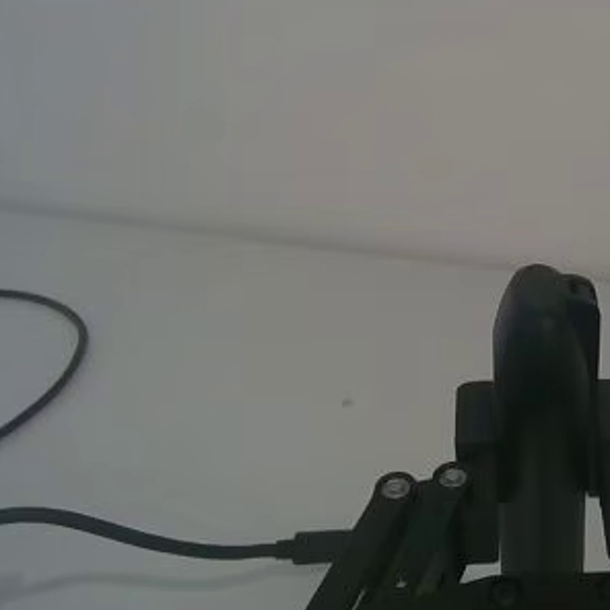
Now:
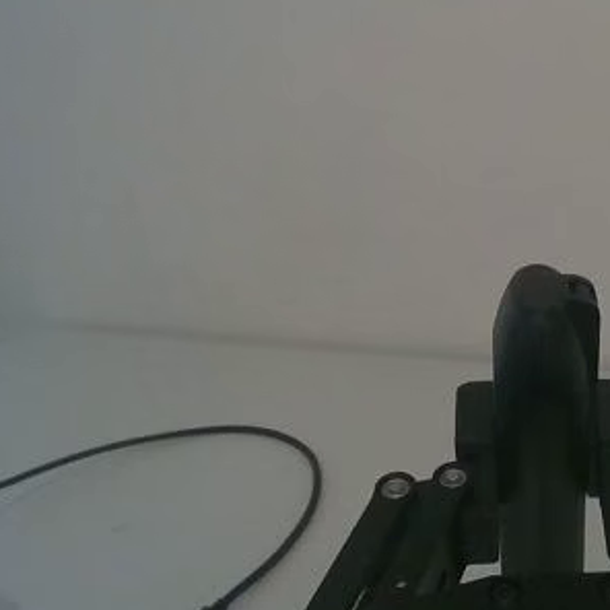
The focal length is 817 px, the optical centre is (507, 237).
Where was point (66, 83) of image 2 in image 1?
out of view
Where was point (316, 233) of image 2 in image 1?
[102, 93]
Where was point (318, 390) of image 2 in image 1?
[95, 260]
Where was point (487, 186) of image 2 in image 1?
[290, 59]
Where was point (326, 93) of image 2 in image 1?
out of view
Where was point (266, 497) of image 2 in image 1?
[22, 363]
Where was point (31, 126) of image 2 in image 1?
out of view
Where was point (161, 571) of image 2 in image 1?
out of view
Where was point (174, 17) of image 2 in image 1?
out of view
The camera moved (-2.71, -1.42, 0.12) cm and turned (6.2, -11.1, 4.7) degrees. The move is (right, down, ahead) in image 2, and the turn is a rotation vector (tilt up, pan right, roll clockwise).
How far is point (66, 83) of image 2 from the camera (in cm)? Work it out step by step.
Same point in image 1: out of view, so can't triangulate
Depth by eye: about 61.4 cm
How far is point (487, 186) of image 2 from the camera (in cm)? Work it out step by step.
Same point in image 1: (290, 59)
Lens distortion: small
Corrected for the turn = (290, 59) rotated by (-6.2, 11.1, -4.7) degrees = (446, 165)
Parallax in x = 446 - 487 = -41 px
Pixels from centre = 446 - 507 = -61 px
Depth = (focal length * move right - pixels from centre * move ahead) / parallax = (817 * (-2.71) - (-61) * 0.12) / (-41) = (-2214.07 - (-7.32)) / (-41) = -2206.75 / (-41) = 53.8 cm
